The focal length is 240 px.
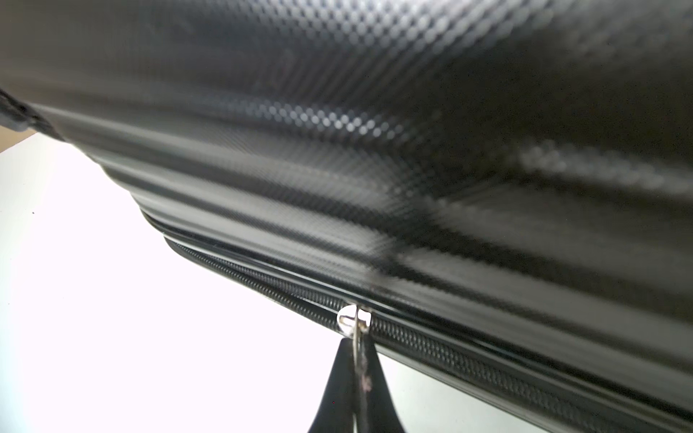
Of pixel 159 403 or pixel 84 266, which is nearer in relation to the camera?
pixel 159 403

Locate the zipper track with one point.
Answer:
(466, 360)

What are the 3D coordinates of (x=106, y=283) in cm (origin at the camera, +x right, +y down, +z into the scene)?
(-24.3, 6.5, 24.4)

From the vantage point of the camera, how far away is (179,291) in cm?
23.2

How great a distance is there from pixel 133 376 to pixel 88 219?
208 millimetres

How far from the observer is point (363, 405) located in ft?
0.215

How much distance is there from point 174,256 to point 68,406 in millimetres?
124

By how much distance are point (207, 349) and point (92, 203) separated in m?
0.260

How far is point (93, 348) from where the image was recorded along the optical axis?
21.1 cm

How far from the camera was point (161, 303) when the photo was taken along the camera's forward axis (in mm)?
227

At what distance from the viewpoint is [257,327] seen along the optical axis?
0.679 ft

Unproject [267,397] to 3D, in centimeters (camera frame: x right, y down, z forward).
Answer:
(-5.9, 12.6, 17.9)

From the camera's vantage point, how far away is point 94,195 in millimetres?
315

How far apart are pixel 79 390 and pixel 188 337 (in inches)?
3.41

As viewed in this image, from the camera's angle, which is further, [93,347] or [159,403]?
[93,347]

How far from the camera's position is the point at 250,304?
219mm

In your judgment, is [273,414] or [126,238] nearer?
[273,414]

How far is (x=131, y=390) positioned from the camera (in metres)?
0.191
